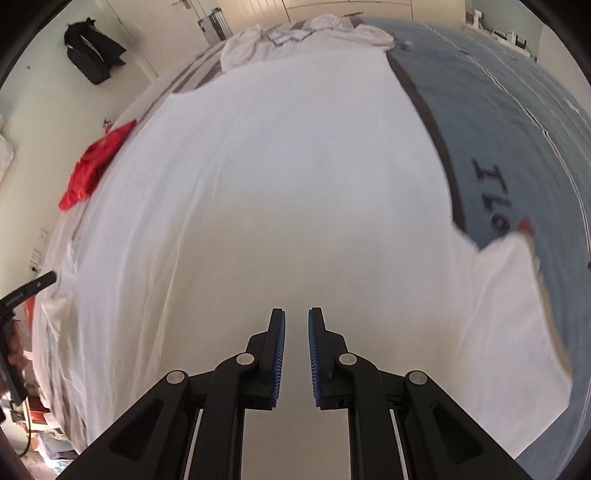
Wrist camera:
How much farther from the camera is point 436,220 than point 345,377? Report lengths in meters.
0.092m

